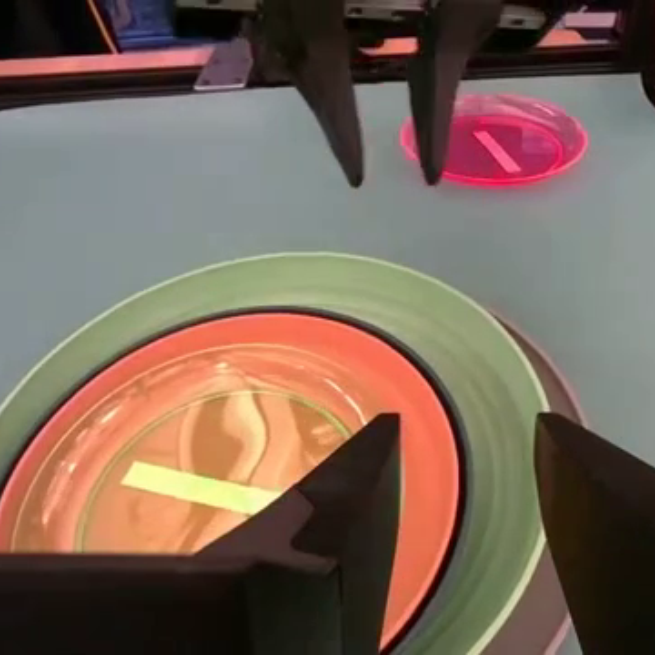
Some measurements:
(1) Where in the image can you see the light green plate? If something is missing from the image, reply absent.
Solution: [497, 390]
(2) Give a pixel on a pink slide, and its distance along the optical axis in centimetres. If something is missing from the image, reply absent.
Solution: absent
